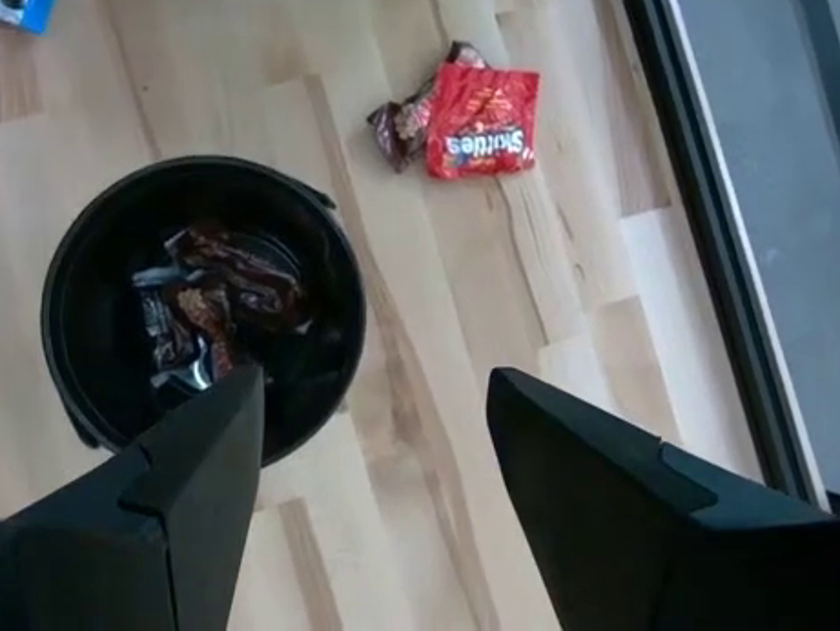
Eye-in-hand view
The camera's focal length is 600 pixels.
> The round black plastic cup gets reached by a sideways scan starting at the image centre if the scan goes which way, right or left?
left
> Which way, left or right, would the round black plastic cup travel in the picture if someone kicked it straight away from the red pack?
left
